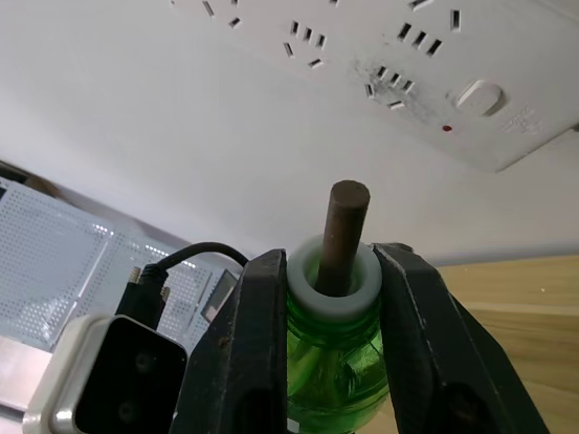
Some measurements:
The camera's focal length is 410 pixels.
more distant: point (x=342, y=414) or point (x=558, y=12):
point (x=558, y=12)
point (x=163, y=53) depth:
12.1 inches
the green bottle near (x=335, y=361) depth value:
3.7 inches
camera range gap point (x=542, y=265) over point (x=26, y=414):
8.7 inches
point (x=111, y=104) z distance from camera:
17.9 inches
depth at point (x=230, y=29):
7.3 inches
